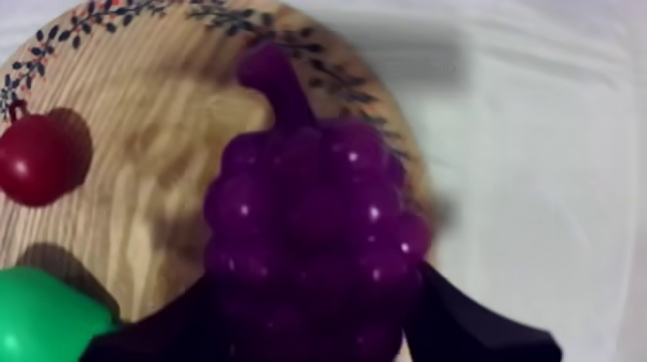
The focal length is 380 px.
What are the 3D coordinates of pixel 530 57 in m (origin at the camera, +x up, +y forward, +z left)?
(0.084, 0.216, -0.132)

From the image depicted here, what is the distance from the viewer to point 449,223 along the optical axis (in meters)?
0.215

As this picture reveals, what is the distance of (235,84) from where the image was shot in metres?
0.183

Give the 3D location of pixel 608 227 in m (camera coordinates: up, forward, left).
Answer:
(-0.037, 0.245, -0.225)

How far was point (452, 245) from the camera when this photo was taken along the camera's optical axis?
0.217m

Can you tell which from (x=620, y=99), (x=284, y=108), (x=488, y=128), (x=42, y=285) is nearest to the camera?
(x=284, y=108)

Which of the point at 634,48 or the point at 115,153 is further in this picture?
the point at 634,48

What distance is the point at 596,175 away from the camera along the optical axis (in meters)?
0.237

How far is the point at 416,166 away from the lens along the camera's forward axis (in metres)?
0.199

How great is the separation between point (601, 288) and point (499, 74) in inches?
8.05

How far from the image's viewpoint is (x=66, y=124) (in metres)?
0.166

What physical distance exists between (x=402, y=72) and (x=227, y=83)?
0.095 metres

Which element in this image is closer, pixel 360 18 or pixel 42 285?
pixel 42 285

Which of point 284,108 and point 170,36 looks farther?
point 170,36

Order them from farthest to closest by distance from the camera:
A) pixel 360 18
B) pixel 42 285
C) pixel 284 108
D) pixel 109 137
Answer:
pixel 360 18, pixel 109 137, pixel 42 285, pixel 284 108

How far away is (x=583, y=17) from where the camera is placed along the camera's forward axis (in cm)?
22.4

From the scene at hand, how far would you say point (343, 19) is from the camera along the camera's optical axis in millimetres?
193

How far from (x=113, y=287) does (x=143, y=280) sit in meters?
0.021

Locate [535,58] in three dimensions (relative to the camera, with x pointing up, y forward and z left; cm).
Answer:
(8.4, 21.7, -13.7)

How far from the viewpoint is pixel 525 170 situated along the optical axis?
0.223 meters

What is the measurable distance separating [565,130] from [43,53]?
13.27 inches

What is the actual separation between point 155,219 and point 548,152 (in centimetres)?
24.8

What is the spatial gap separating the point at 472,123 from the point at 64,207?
242 millimetres
